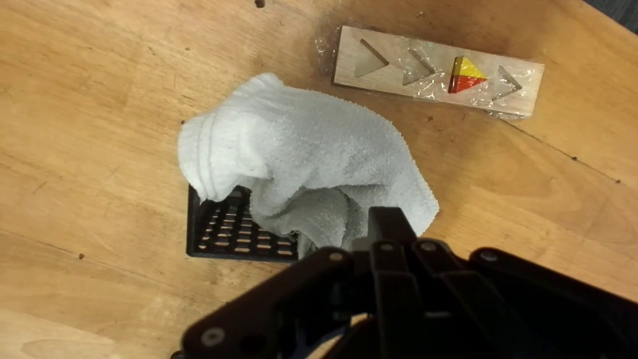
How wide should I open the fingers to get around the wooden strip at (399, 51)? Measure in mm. My estimate is 53 mm.
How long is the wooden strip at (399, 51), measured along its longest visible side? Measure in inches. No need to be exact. close to 8 in
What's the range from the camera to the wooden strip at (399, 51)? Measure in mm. 351 mm or so.
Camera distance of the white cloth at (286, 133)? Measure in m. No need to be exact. 0.20 m, roughly.
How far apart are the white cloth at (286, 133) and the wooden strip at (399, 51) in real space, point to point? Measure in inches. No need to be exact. Around 8 in.
